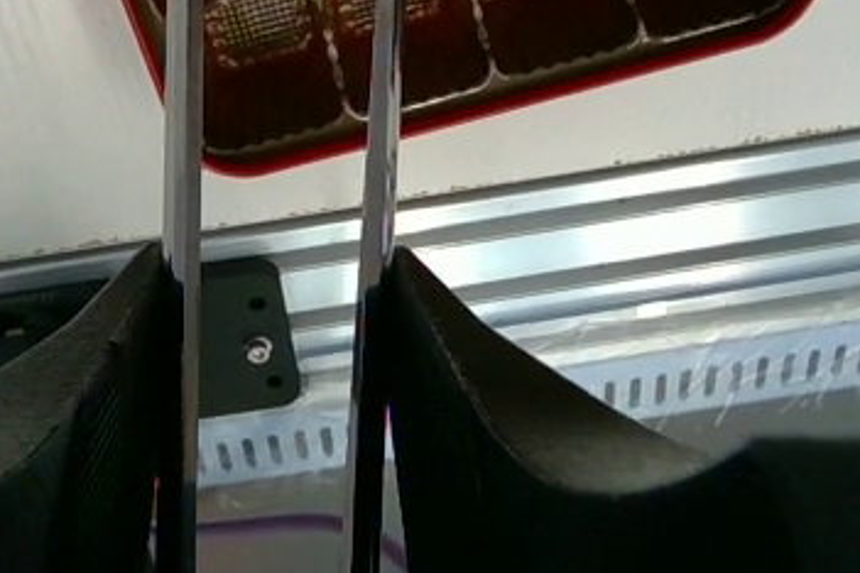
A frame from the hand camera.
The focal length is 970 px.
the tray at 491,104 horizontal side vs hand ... Right.
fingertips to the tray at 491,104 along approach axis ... 0.102 m.
